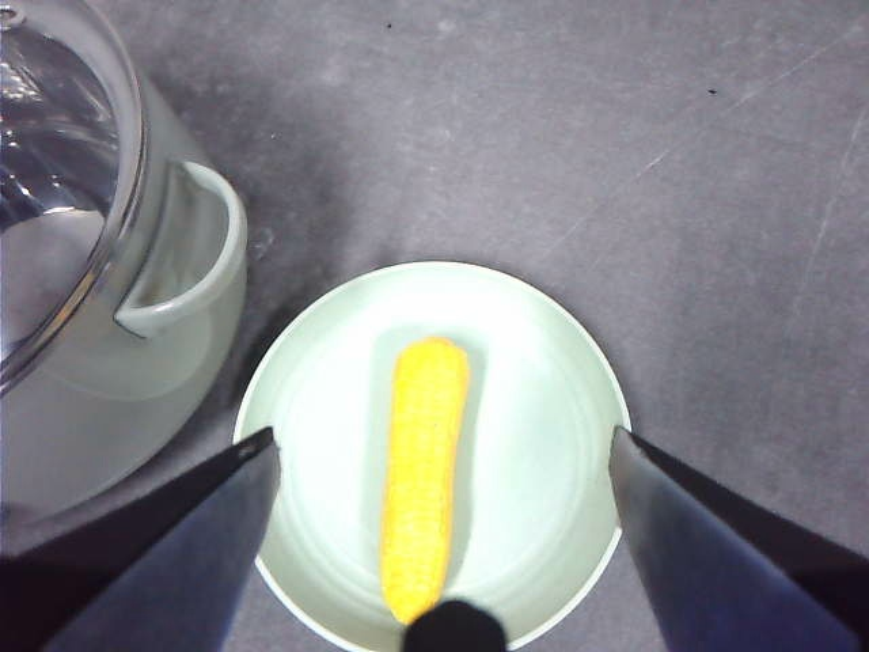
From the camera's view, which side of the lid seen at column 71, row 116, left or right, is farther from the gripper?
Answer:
Left.
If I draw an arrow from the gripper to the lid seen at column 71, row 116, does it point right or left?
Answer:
Left.
